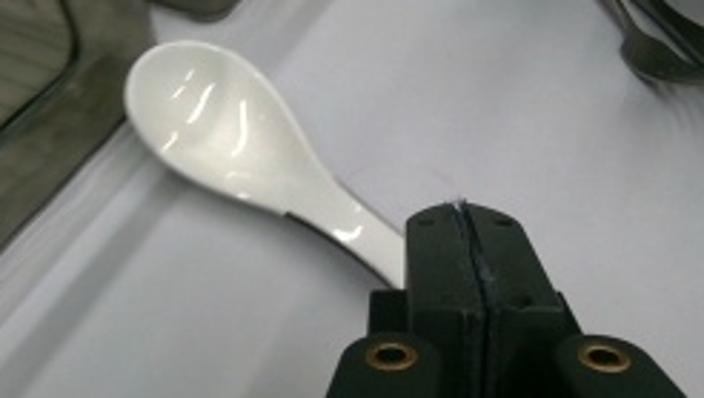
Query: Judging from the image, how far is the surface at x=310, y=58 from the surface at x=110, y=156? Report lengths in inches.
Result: About 3.1 inches
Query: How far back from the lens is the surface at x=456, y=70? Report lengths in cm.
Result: About 22.9 centimetres
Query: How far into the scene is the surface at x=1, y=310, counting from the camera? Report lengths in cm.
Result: About 16.7 centimetres
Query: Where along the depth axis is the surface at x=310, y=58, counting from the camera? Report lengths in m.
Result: About 0.231 metres
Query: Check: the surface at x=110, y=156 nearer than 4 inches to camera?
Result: No
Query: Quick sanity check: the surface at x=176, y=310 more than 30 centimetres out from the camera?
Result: No
